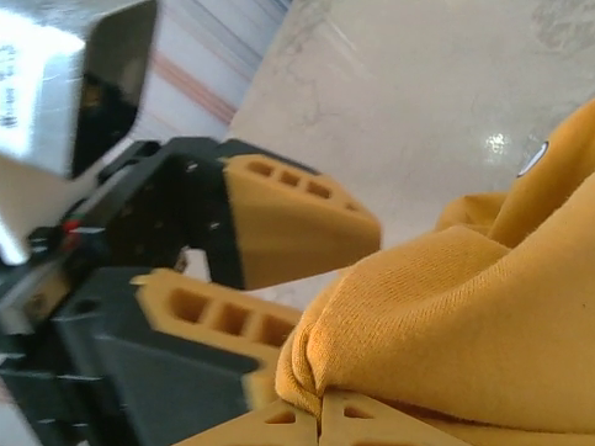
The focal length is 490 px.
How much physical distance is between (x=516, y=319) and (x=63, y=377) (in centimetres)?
11.1

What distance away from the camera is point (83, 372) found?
12.3cm

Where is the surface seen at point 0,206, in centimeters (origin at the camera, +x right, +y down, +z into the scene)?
(-8.1, -0.4, 13.5)

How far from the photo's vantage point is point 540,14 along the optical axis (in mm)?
431

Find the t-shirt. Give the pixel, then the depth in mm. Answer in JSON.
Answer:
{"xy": [519, 303], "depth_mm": 102}

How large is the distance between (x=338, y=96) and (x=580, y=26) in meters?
0.273

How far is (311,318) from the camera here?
0.093 metres

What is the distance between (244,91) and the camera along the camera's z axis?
84.5 cm

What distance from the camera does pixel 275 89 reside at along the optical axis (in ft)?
2.348

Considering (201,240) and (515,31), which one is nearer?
(201,240)

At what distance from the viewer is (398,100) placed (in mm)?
515

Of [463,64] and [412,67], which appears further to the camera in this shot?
[412,67]

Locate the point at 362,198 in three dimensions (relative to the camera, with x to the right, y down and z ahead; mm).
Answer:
(66, -24, 487)

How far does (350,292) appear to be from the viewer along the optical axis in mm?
95

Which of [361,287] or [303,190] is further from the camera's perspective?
[303,190]

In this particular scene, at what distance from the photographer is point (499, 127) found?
40.8 centimetres

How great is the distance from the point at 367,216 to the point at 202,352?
93 mm

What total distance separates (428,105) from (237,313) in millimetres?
410
